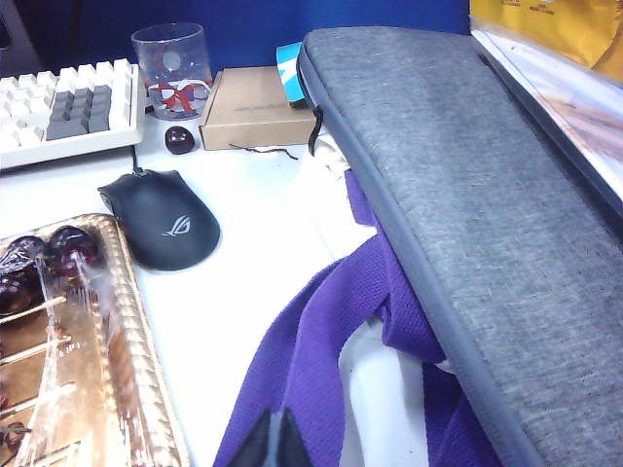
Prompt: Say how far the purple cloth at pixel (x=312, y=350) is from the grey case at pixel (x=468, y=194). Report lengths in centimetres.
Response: ~10.7 cm

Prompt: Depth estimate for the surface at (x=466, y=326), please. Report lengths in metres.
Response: About 0.171 m from the camera.

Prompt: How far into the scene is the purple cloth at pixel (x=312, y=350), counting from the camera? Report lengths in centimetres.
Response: It's roughly 20.2 cm from the lens.

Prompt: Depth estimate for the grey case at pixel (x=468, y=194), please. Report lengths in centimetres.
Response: It's about 21.9 cm away.

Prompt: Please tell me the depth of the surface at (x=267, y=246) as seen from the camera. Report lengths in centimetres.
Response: The camera is 32.7 cm from the surface at (x=267, y=246).

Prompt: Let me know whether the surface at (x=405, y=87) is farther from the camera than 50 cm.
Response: No

